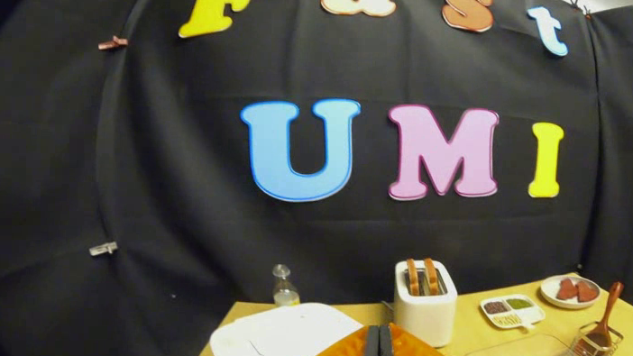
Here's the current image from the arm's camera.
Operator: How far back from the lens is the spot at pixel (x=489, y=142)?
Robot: 75.6cm
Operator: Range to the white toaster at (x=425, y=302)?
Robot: 48.2cm
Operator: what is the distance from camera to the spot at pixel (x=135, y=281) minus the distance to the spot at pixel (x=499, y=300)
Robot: 18.0cm
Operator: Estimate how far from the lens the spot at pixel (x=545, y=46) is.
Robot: 69.1cm
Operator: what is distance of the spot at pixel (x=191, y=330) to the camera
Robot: 81.5cm
